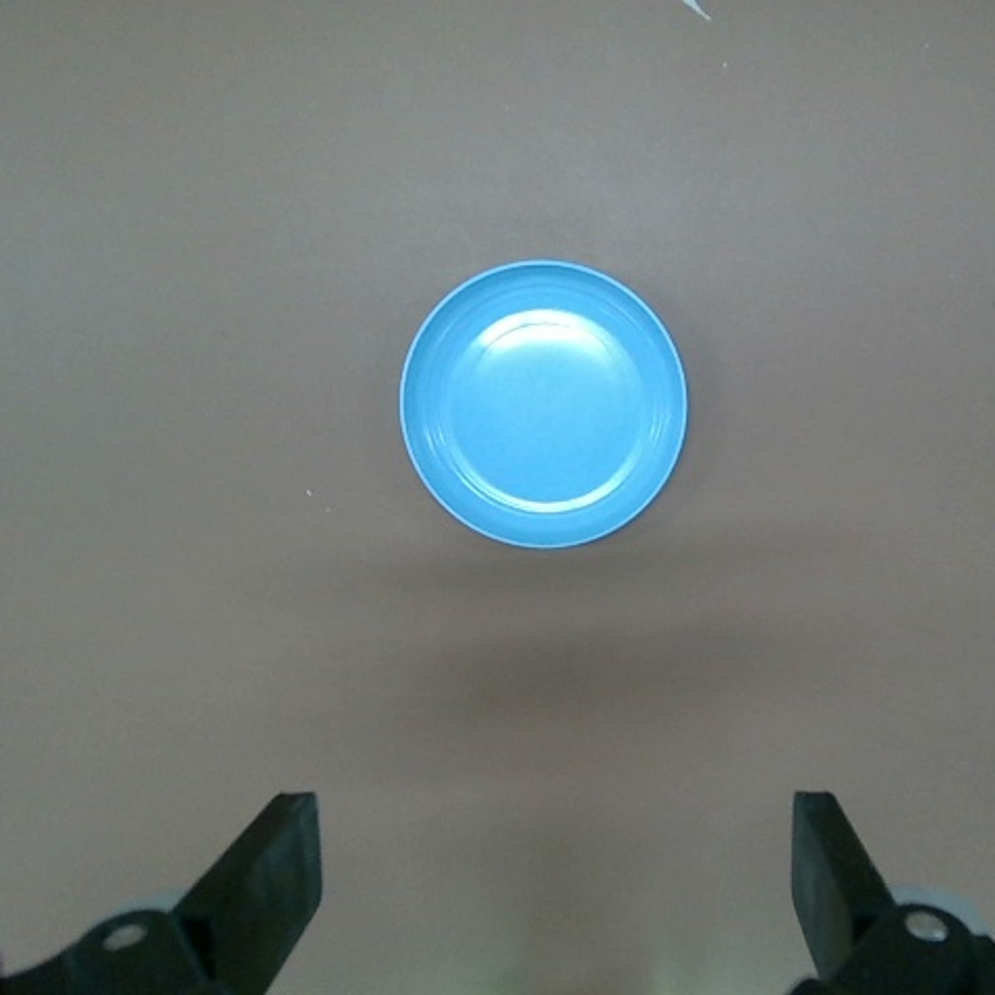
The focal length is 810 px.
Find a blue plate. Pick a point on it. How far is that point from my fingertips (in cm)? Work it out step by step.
Where the fingertips would meet: at (559, 810), depth ≈ 16.4 cm
Blue plate: at (542, 384), depth ≈ 56.8 cm
Ahead = object depth − fingertip depth = 56.8 − 16.4 = 40.4 cm
Right of the fingertips ≈ -3.7 cm
Down from the fingertips ≈ -14.8 cm
Distance = √(ahead² + right² + down²) = √(40.4² + (-3.7)² + (-14.8)²) = 43.2 cm
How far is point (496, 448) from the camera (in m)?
0.574
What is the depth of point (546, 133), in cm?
54.6
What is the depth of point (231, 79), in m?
0.536
